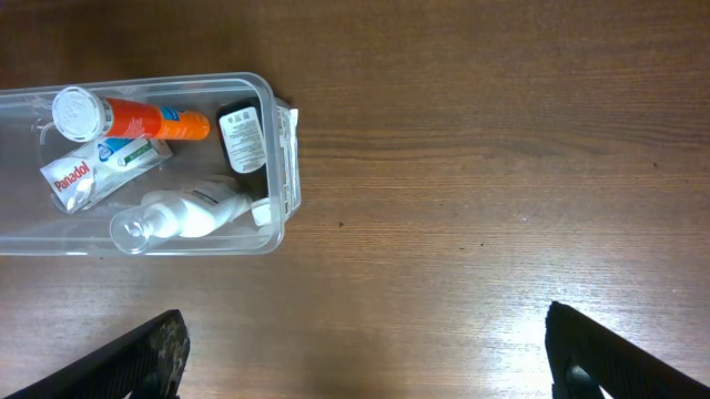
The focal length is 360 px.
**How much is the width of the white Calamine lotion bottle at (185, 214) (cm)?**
Roughly 3.7cm

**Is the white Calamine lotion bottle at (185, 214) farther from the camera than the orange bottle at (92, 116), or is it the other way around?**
The white Calamine lotion bottle

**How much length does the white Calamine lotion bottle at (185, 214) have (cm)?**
Roughly 11.3cm

